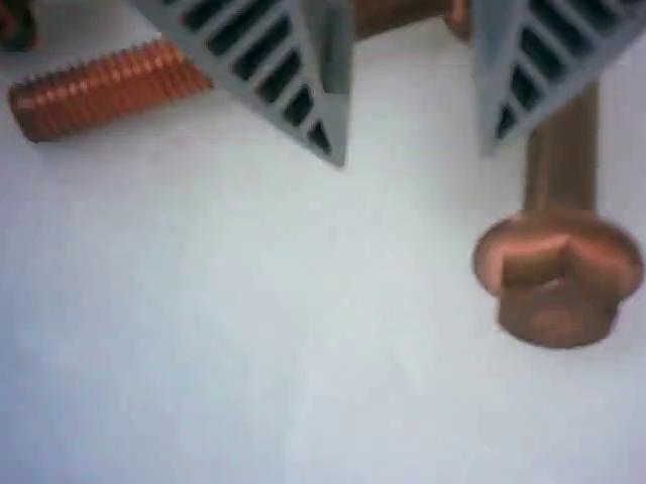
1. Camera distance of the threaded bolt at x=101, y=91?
about 12.6 cm
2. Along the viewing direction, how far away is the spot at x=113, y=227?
about 15.9 cm
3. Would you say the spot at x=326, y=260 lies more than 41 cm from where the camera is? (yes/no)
no
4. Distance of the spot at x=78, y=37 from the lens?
about 13.3 cm
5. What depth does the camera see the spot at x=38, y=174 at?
about 15.0 cm
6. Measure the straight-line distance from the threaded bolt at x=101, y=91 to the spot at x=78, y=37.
about 2.2 cm
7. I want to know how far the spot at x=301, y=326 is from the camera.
about 17.7 cm
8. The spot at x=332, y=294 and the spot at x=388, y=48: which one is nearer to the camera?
the spot at x=388, y=48
